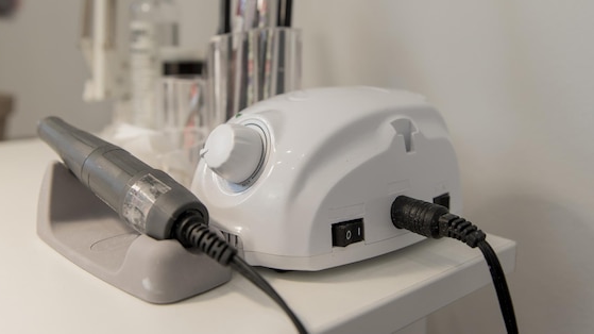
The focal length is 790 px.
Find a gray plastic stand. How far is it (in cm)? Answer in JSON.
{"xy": [118, 245], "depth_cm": 48.6}
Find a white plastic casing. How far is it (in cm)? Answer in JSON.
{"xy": [331, 174], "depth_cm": 45.3}
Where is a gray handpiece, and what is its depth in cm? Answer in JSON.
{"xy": [122, 179], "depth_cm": 45.7}
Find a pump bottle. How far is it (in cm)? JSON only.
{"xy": [148, 24], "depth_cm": 77.7}
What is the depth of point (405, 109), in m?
0.494
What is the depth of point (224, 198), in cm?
46.9
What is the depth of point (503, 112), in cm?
60.4
